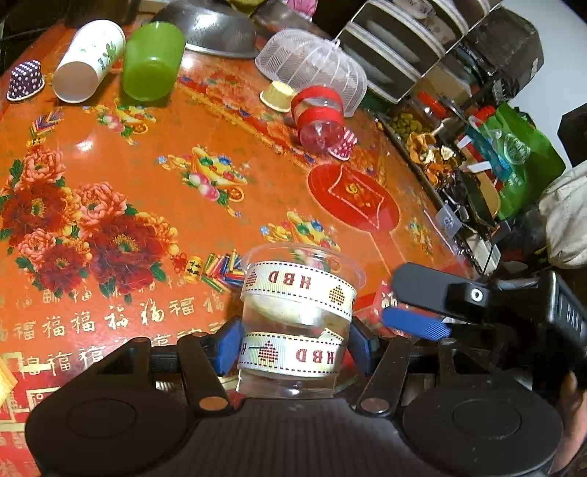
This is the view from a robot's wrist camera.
Q: Taking 35 centimeters as the threshold, is the spot at (421,112) beyond it from the camera?
A: yep
Q: Give me the range from the camera to the orange floral table at (146,176). Answer in cm.
A: 18.4
Q: which is nearer, the spot at (161,174) or the spot at (371,135)
A: spot at (161,174)
Q: What depth does the camera see the green cup at (152,61) at (cm)?
A: 17.6
Q: Please tell me the depth of the spot at (204,179) as seen from the camera. Answer in cm.
A: 21.3
Q: How far back from the lens is the spot at (390,70) (cm)?
A: 50.3
Q: How far off is the spot at (312,385) from whoever took this picture (cm)?
A: 11.8
